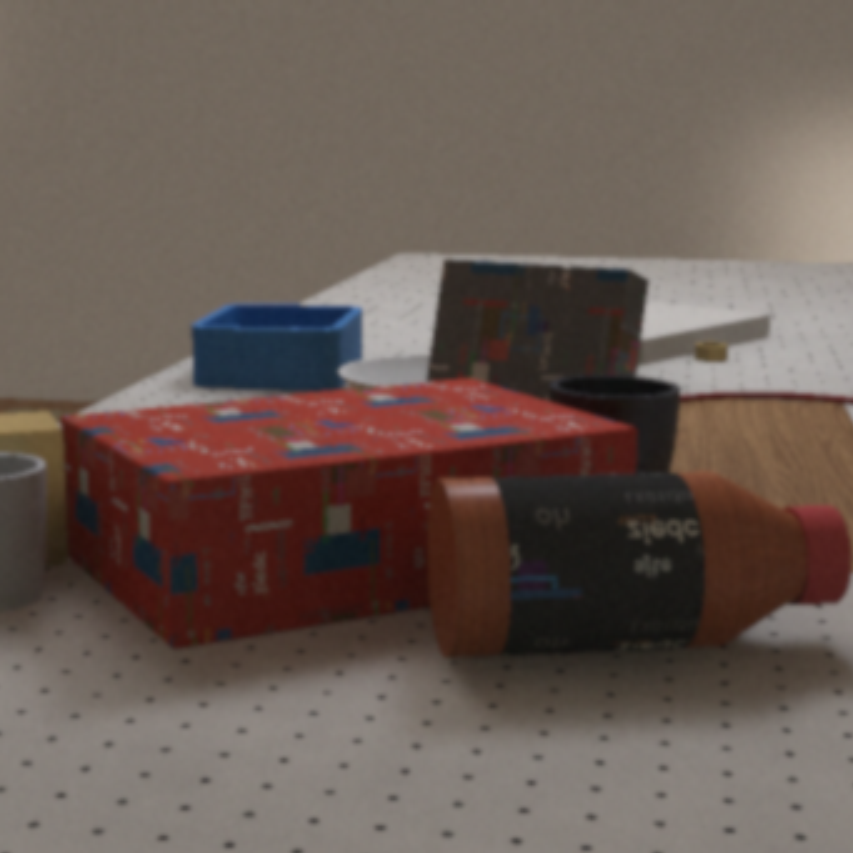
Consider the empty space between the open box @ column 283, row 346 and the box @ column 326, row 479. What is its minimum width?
about 260 millimeters
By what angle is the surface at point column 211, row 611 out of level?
about 90°
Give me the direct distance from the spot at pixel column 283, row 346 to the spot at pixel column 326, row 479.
about 406 millimeters
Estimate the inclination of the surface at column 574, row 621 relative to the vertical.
about 22°
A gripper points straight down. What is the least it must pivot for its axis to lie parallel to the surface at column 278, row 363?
about 0°
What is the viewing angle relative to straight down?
about 78°
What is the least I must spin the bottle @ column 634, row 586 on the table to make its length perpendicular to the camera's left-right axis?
about 81°
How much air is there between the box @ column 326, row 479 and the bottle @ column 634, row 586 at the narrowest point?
about 12 millimeters
